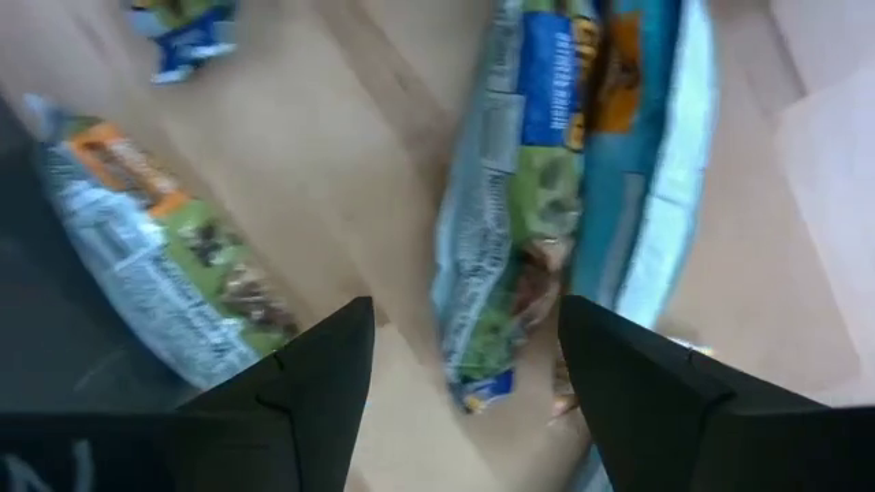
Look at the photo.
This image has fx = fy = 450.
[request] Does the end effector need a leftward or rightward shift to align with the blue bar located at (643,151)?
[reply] right
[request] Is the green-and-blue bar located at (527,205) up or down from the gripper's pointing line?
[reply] up
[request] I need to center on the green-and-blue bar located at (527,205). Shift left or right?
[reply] right
